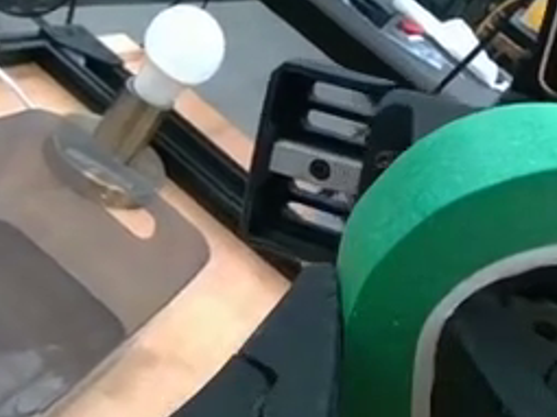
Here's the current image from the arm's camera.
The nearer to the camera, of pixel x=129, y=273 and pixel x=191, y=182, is pixel x=129, y=273.
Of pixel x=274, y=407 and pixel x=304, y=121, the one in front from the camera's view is pixel x=274, y=407.
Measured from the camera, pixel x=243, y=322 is 0.519 m away.
